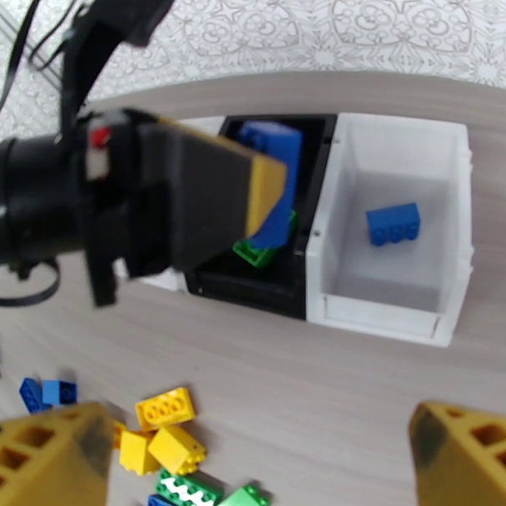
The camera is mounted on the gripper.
> Answer false or true: in the wrist camera view, the gripper is to the right of the yellow brick seen at x=179, y=452.
true
> Would telling the robot to swing its gripper leftward in the camera frame send it toward it or away from it, with respect to the yellow brick seen at x=179, y=452?
toward it
> Which has less clearance from the photo's bottom edge, the yellow brick seen at x=179, y=452 or the blue lego seen at x=394, y=224?
the yellow brick
> In a horizontally flipped copy of this photo, is the small green brick seen at x=245, y=496 to the left or right of the blue lego seen at x=394, y=224?
right
> In image terms, which way, left or right, should the gripper shift to go from the blue lego seen at x=394, y=224 over to the small green brick seen at x=245, y=496?
left
